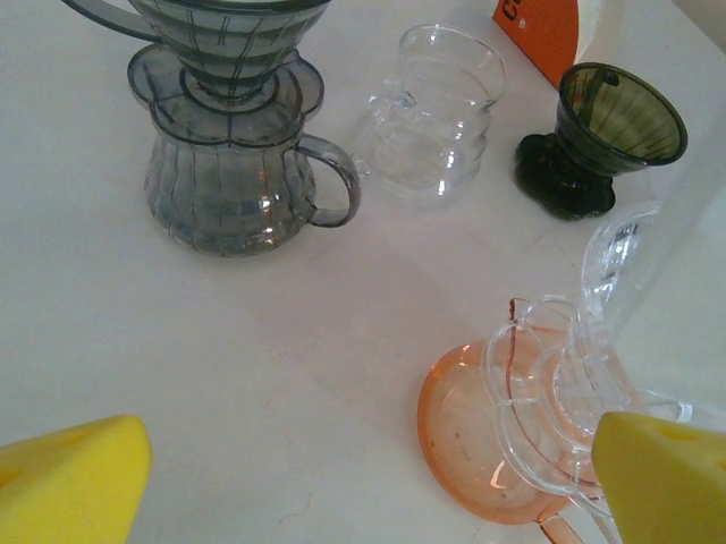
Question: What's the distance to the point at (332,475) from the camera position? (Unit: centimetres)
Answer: 24.3 cm

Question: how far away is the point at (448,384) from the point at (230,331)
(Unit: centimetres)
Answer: 13.9 cm

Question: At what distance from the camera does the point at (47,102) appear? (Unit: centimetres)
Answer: 31.9 cm

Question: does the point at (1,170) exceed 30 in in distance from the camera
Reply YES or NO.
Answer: NO

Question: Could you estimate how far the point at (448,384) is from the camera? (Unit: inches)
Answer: 11.1 in

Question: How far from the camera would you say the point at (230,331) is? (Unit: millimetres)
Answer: 269 mm

